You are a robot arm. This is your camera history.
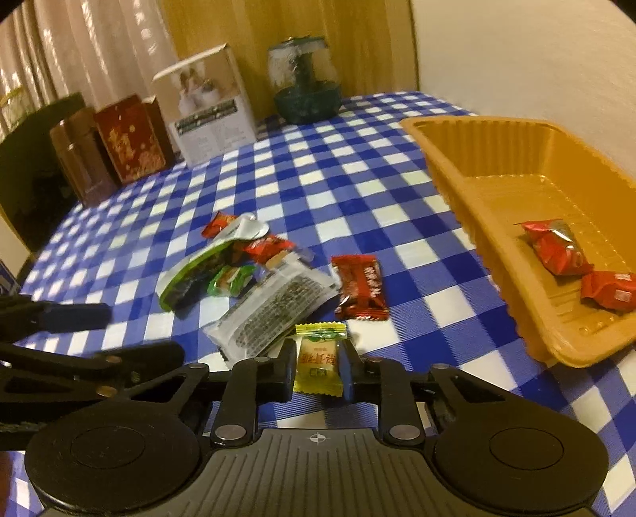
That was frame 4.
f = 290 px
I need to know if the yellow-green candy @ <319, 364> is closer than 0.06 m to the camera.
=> no
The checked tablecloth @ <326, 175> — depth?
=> 0.333 m
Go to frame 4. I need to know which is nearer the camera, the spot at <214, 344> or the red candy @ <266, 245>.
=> the spot at <214, 344>
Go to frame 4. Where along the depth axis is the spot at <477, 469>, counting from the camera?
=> 0.041 m
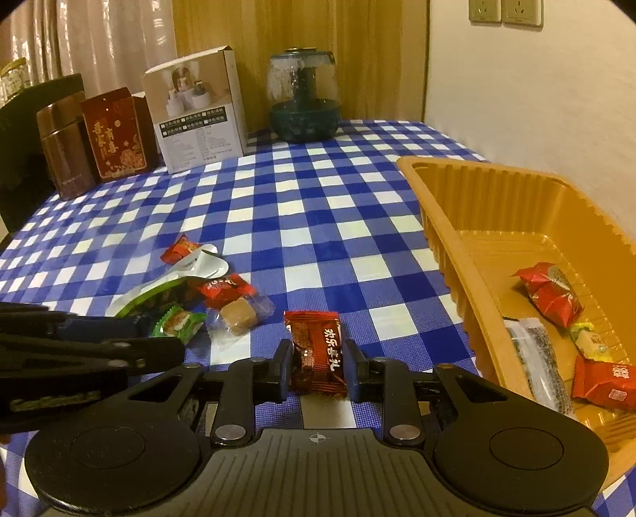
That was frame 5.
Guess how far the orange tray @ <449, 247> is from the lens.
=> 0.145 m
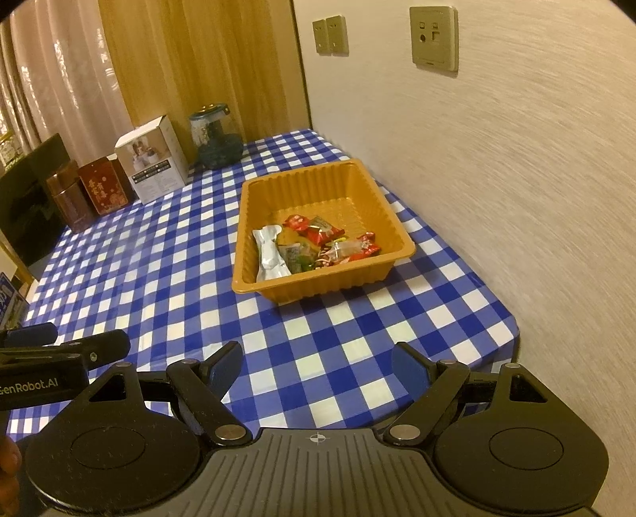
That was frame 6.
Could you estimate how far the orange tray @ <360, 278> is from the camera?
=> 0.357 m
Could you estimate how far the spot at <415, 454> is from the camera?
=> 0.049 m
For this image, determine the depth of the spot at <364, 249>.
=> 0.400 m
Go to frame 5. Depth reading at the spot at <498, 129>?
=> 0.366 m
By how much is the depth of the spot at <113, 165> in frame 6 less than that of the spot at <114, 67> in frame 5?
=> 0.270 m
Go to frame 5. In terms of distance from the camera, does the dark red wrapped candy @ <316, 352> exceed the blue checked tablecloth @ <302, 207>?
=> no
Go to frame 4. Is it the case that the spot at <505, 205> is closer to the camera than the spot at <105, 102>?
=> yes
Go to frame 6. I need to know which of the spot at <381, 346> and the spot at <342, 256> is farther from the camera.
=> the spot at <342, 256>
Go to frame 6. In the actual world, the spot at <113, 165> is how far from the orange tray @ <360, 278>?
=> 0.681 m
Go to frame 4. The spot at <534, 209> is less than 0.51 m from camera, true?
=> yes
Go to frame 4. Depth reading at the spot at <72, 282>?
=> 0.292 m
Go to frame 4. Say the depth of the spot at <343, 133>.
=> 0.423 m
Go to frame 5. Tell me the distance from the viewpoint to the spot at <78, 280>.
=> 0.239 m
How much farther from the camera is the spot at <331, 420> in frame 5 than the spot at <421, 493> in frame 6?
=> 0.103 m
